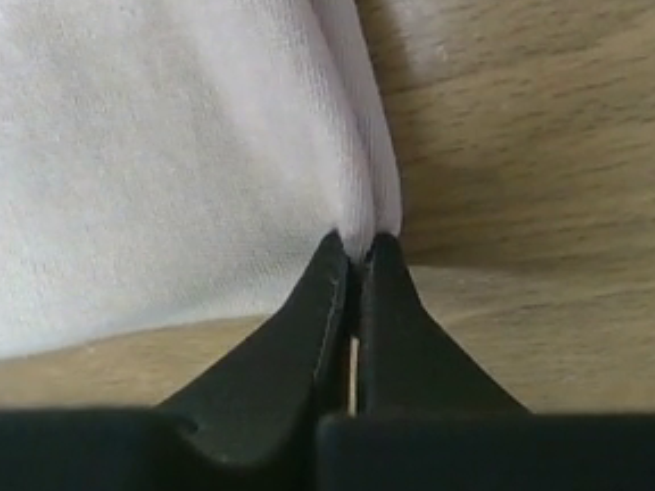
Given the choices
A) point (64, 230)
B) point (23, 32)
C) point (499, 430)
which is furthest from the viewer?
point (64, 230)

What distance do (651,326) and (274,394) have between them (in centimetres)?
8.4

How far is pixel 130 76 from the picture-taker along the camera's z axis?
0.135 m

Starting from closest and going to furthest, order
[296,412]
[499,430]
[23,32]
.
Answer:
[499,430] → [296,412] → [23,32]

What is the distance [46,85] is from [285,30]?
1.64 inches

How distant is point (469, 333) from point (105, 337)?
7.5cm

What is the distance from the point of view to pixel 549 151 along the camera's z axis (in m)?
0.133

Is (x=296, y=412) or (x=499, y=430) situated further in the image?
(x=296, y=412)

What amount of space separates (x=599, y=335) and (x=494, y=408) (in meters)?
0.075

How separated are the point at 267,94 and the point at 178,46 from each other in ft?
0.048

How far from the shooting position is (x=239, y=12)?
12.3cm

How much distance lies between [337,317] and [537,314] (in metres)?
0.054

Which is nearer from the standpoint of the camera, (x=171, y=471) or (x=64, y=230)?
(x=171, y=471)

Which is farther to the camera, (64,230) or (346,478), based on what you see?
(64,230)

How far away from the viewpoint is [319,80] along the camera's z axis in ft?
0.413

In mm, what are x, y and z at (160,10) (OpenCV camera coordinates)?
(-24, -34, 127)

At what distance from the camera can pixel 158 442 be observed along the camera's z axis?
4.0 centimetres

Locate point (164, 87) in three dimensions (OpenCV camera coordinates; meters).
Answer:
(-0.024, -0.024, 0.135)

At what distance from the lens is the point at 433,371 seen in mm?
91

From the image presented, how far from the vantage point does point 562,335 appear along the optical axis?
6.03 inches

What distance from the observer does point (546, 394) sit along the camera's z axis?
16.3 cm

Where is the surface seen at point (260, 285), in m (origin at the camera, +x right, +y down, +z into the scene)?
(-0.011, 0.006, 0.155)

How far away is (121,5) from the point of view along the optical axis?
5.06 inches
